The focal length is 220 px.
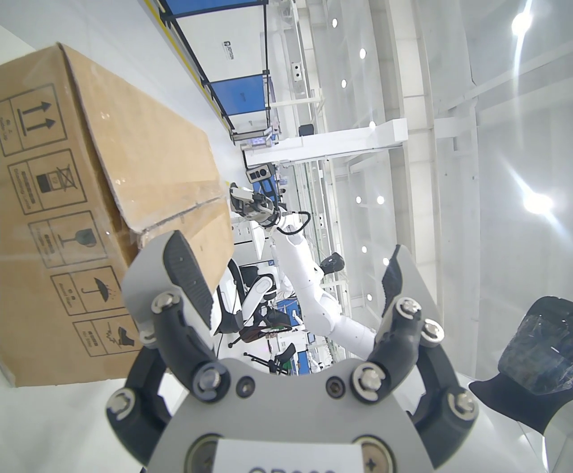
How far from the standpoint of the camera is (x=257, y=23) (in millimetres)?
2417

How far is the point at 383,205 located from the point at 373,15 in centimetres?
669.2

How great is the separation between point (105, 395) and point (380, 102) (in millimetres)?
9462

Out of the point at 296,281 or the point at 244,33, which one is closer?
the point at 296,281

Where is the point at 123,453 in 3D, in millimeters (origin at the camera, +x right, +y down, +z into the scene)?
(-231, 295, 261)

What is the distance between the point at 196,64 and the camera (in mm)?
2943

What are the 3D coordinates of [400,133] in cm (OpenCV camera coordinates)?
(354.2, -340.0, 690.3)

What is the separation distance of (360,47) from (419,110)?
325.4 cm

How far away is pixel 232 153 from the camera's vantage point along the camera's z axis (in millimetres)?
5448

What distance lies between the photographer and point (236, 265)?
7.467 ft

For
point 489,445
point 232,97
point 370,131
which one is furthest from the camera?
point 370,131

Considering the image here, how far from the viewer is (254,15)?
229.5 centimetres

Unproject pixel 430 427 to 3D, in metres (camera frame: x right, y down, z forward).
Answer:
(0.042, 0.059, 0.061)

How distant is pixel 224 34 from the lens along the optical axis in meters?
2.506

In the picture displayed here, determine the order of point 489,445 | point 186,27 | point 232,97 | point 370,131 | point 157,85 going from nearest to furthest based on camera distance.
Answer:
1. point 489,445
2. point 157,85
3. point 186,27
4. point 232,97
5. point 370,131

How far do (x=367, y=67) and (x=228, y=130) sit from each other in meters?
5.932

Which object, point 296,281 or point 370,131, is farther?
point 370,131

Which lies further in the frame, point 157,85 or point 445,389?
point 157,85

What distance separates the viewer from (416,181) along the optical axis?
7301mm

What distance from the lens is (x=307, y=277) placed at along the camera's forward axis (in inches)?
24.20

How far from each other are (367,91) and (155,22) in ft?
25.692

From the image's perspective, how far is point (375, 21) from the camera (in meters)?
6.846

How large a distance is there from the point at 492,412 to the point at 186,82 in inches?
148.52
